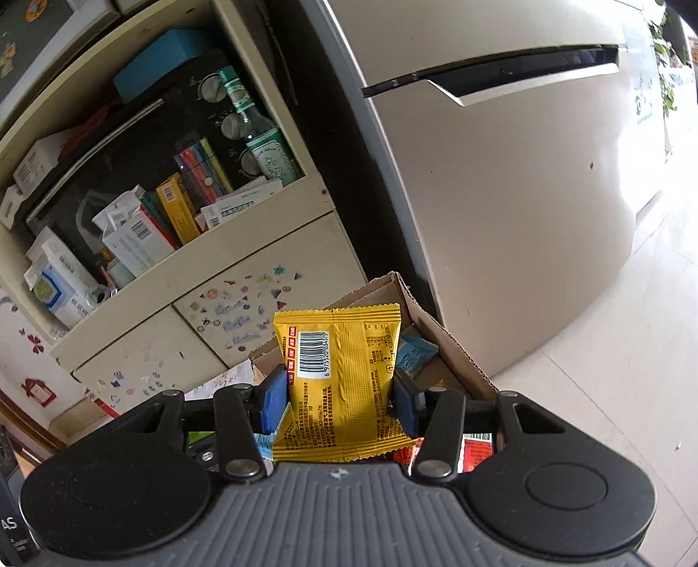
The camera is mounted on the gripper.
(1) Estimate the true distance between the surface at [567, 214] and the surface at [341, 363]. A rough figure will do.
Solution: In the real scene, the surface at [567, 214] and the surface at [341, 363] are separated by 514 mm, point to point.
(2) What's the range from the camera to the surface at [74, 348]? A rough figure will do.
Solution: The range from the camera to the surface at [74, 348] is 398 mm.
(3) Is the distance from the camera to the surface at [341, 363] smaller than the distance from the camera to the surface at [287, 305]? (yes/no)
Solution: yes
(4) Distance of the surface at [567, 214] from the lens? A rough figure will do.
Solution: From the viewpoint of this photo, the surface at [567, 214] is 433 mm away.
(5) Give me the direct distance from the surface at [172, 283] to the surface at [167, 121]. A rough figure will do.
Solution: Measured point to point, the surface at [172, 283] and the surface at [167, 121] are 233 mm apart.
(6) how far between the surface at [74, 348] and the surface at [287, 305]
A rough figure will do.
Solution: The direct distance between the surface at [74, 348] and the surface at [287, 305] works out to 371 mm.
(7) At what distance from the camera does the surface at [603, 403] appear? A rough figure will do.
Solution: From the lens, the surface at [603, 403] is about 471 mm away.
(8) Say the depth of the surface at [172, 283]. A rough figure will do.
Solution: The estimated depth of the surface at [172, 283] from the camera is 407 mm.
